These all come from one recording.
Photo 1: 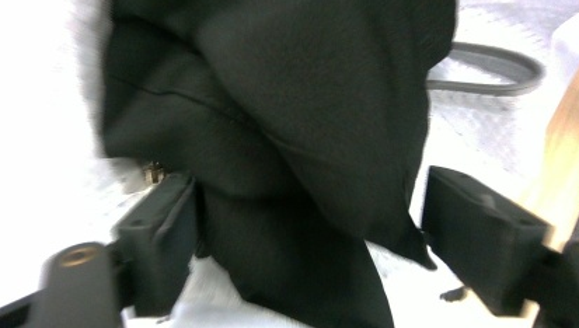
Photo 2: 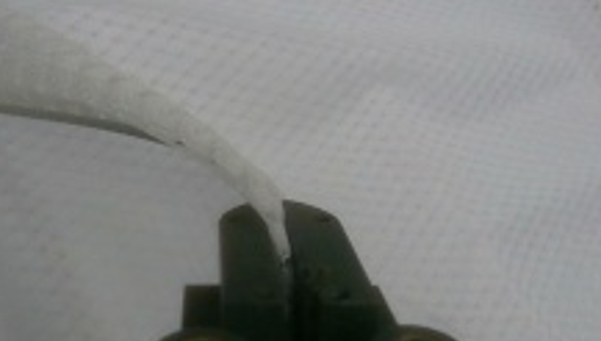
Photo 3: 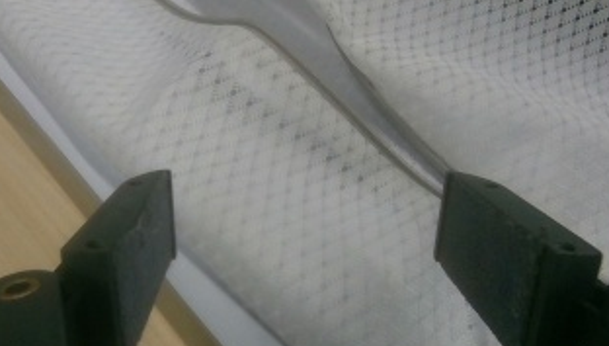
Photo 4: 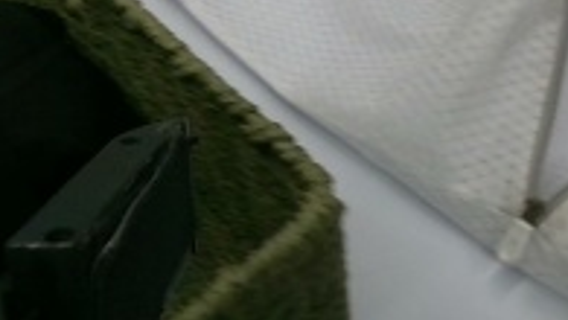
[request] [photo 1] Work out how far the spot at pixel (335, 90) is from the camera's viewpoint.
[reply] 7.6 centimeters
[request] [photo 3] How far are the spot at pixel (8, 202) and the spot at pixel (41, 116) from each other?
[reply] 3.8 centimeters
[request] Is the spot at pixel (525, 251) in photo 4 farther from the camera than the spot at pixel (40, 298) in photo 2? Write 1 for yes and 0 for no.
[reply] 1
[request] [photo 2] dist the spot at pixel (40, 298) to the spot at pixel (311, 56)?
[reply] 14.9 centimeters
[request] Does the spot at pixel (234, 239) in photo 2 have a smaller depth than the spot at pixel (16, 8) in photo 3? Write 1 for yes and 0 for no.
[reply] 1
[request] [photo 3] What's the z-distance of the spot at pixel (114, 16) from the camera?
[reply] 18.8 centimeters
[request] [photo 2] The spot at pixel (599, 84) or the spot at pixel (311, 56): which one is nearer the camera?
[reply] the spot at pixel (311, 56)
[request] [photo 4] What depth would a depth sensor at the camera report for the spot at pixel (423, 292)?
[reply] 26.2 centimeters
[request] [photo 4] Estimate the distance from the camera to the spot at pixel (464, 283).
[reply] 26.2 centimeters
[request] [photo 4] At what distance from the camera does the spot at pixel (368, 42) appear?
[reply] 33.0 centimeters
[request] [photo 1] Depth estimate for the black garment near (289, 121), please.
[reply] 7.5 centimeters
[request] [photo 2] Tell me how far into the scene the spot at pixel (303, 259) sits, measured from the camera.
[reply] 9.1 centimeters
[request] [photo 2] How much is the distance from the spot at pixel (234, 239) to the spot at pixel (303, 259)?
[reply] 1.4 centimeters
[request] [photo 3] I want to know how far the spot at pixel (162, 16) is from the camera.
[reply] 19.0 centimeters
